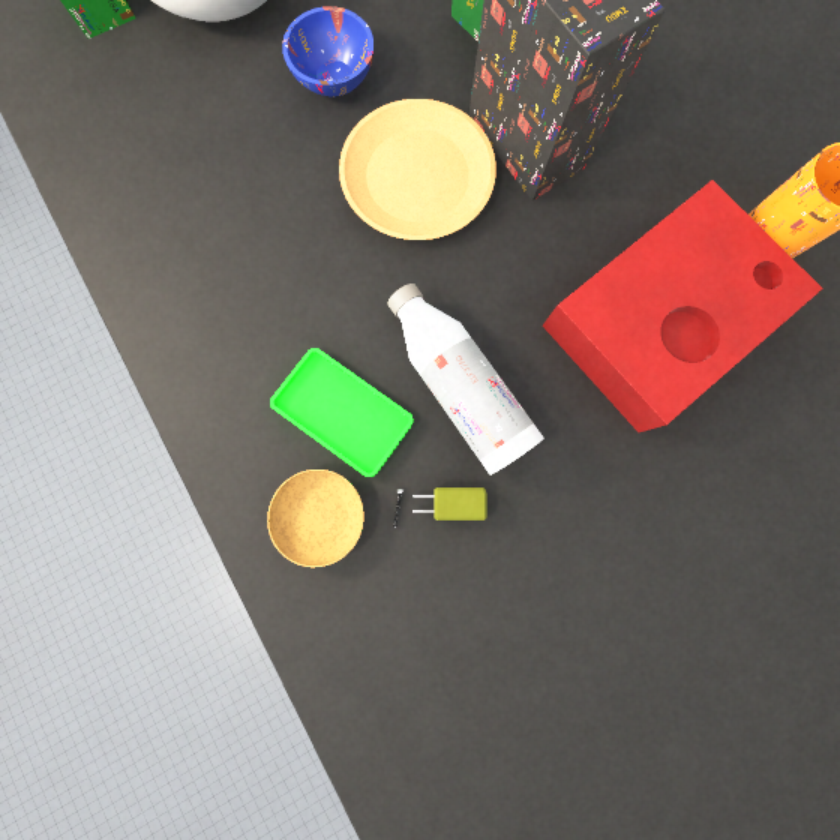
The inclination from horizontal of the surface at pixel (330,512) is 0°.
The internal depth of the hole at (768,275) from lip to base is 0.5 inches.
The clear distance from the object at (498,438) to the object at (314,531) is 3.9 inches.
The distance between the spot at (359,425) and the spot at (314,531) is 3.9 inches.
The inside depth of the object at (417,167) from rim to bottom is 0.4 inches.
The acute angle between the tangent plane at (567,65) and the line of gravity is 0°.
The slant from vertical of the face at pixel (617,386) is 0°.
